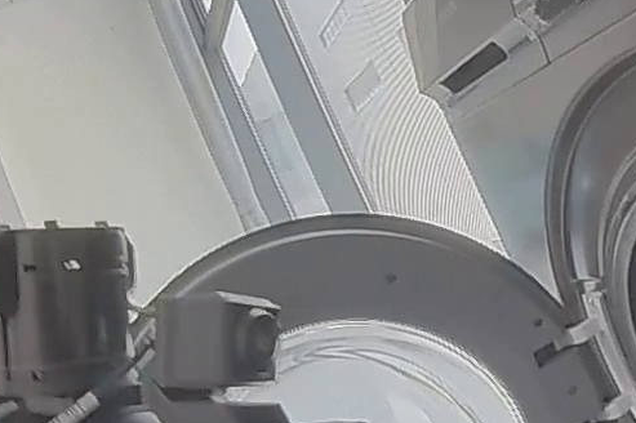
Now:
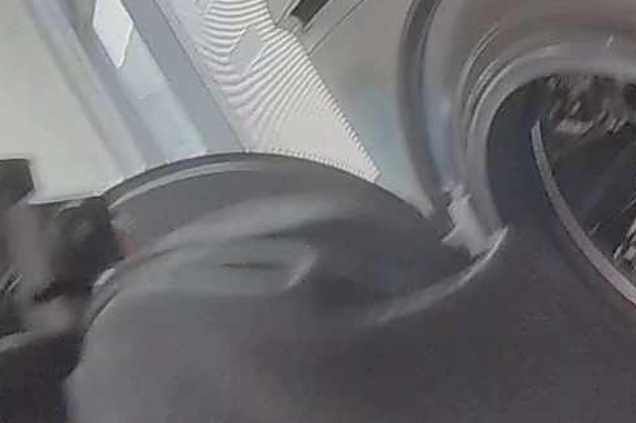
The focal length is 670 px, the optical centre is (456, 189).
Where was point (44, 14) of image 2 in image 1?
[175, 32]
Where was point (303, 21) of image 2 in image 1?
[453, 90]
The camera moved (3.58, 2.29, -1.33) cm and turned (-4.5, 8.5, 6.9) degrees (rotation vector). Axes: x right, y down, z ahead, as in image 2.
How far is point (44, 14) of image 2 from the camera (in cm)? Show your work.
Same point in image 1: (175, 32)
Lens distortion: too large to triangulate
Depth ≈ 338.1 cm
